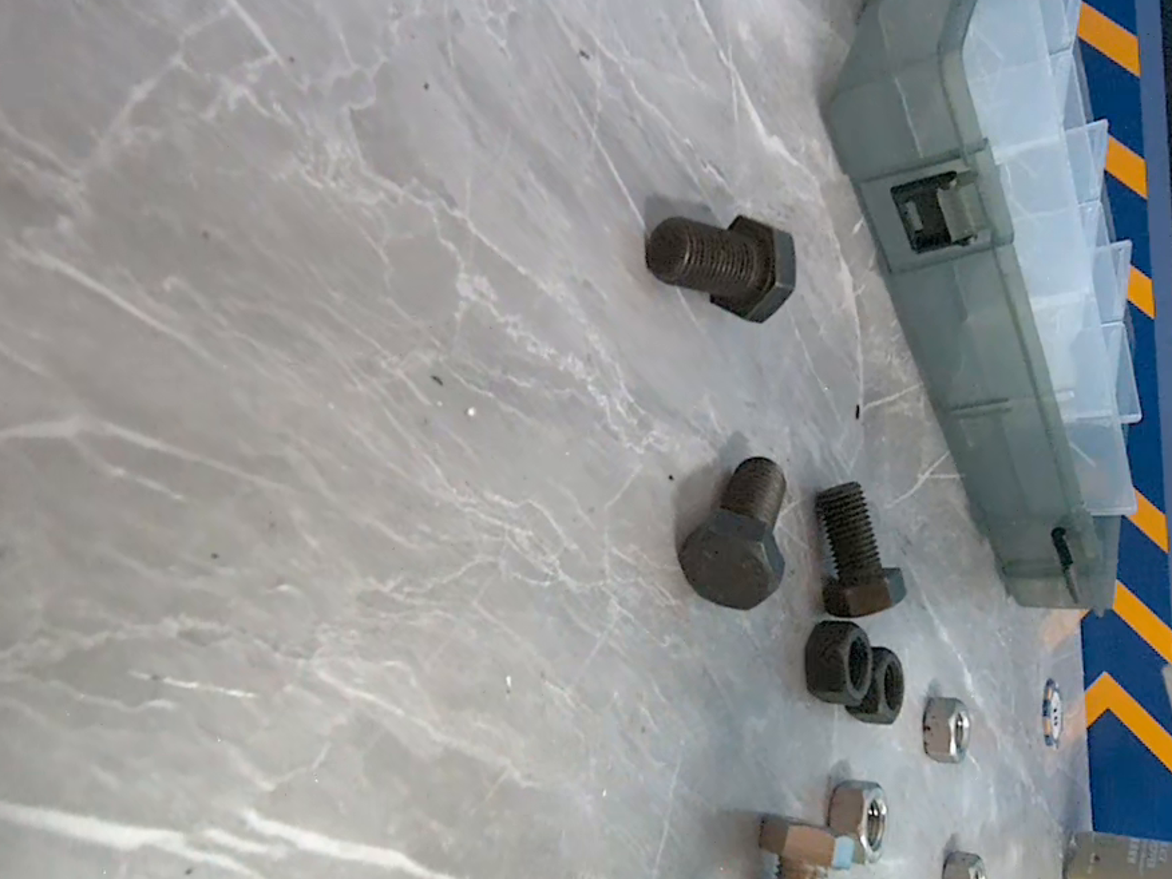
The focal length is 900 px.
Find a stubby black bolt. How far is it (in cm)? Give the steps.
Location: (863, 588)
Edges: (829, 488), (871, 615)
Apparent span = √((871 - 829)² + (615 - 488)²) = 134 px
True span ≈ 4.2 cm
Distance = focal length × true span / apparent span = 900 × 4.2 / 134 = 28.2 cm
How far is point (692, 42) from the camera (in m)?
0.253
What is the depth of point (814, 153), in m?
0.314
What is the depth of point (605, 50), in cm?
22.0
